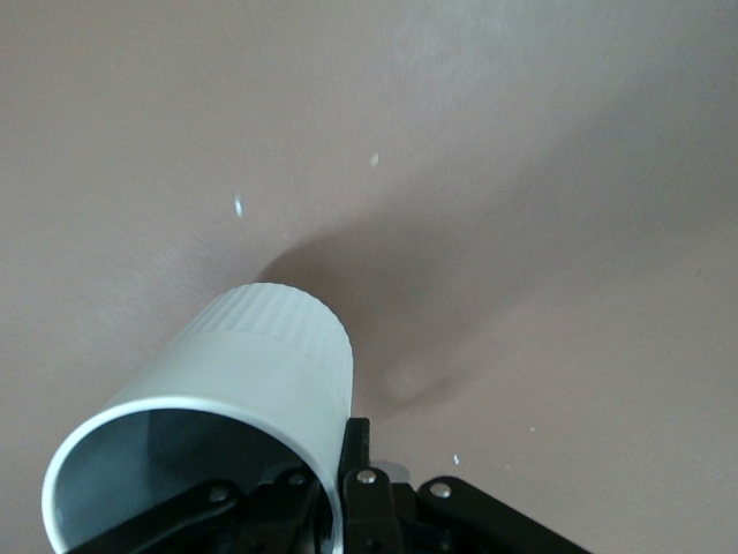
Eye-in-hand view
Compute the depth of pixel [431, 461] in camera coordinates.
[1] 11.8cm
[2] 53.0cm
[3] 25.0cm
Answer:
3
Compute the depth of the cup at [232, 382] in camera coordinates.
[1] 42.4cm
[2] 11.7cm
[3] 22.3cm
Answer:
2
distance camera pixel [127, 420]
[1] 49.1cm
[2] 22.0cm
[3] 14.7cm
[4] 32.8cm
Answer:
3
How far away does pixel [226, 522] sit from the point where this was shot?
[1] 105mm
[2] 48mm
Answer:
1
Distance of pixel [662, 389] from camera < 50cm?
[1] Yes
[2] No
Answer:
1
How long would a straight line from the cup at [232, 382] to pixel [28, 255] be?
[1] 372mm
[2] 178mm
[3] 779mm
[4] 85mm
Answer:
2
